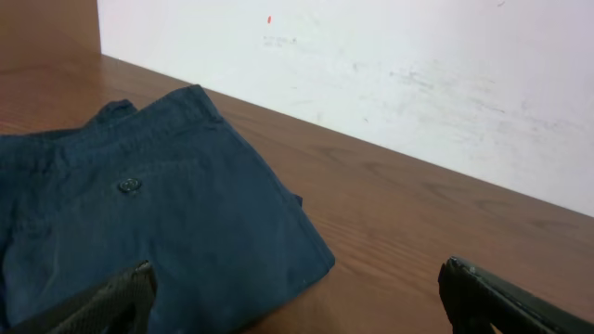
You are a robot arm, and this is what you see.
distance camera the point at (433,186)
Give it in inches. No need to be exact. 21 inches or so.
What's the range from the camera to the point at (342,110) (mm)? Around 597 millimeters.
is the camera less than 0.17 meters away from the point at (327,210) No.
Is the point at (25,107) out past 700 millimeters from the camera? No.
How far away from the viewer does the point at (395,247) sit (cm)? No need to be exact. Maybe 37 centimeters.
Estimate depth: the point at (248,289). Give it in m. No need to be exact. 0.26 meters.
